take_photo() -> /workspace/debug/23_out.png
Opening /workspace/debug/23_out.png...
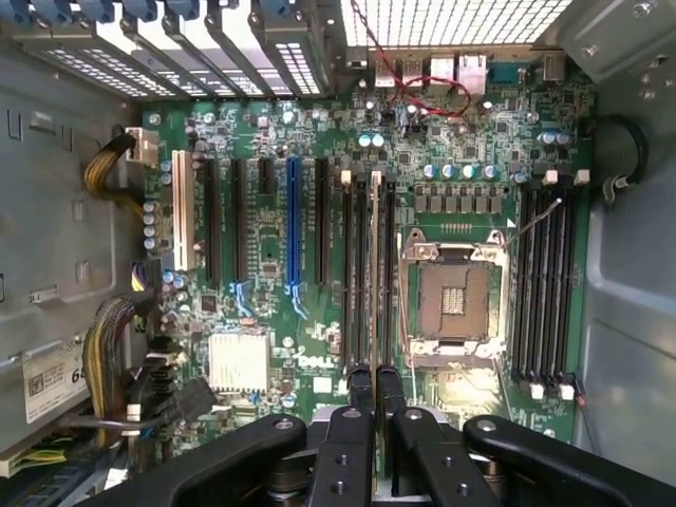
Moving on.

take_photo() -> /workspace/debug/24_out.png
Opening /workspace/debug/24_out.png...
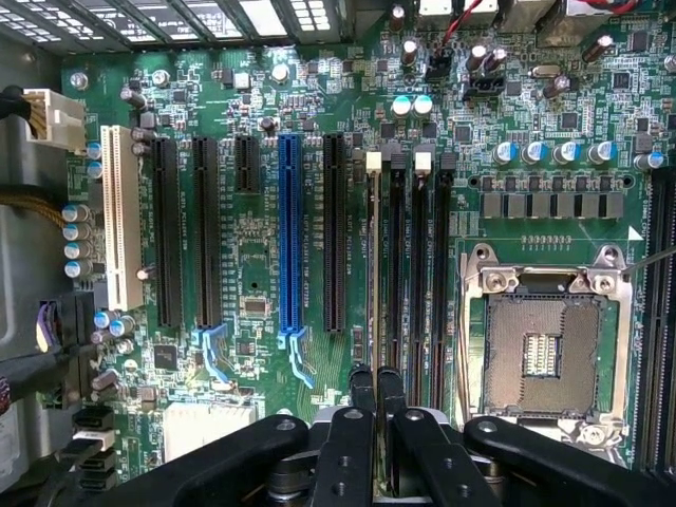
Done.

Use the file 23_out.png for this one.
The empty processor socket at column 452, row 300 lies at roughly 301 millimetres from the camera.
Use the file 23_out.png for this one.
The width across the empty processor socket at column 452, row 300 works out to 49 millimetres.
